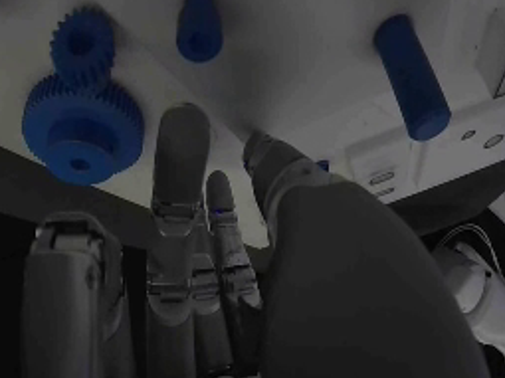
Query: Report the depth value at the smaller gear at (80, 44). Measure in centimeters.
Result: 7.2 centimeters
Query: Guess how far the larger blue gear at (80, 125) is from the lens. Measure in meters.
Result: 0.093 meters
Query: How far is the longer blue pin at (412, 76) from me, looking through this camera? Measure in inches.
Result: 3.1 inches
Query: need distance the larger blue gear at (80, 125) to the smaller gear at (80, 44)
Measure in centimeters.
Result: 3.2 centimeters
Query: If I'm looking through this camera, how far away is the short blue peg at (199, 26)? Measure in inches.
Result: 2.5 inches
